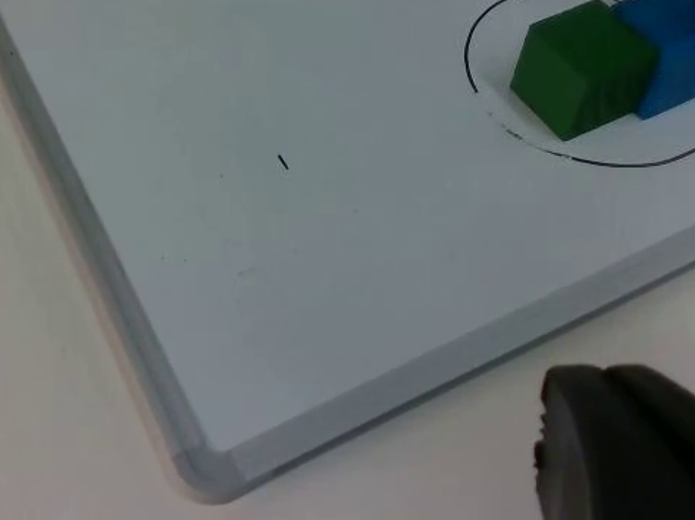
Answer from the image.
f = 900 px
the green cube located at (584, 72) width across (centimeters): 7.6
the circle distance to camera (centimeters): 50.8
